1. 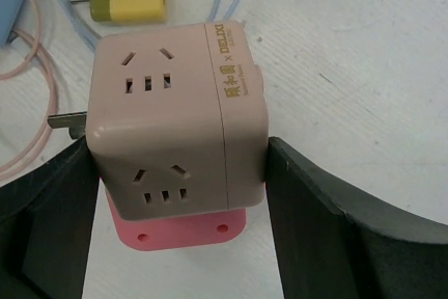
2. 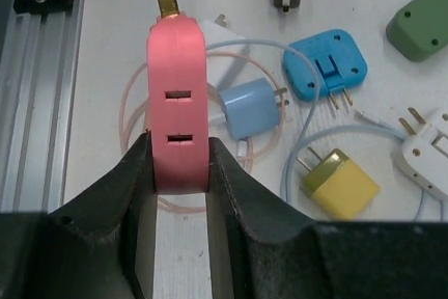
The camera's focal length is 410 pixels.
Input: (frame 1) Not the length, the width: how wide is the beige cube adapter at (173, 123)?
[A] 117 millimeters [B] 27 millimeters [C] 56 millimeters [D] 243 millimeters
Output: [C] 56 millimeters
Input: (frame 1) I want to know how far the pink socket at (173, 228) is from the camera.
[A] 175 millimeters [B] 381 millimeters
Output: [A] 175 millimeters
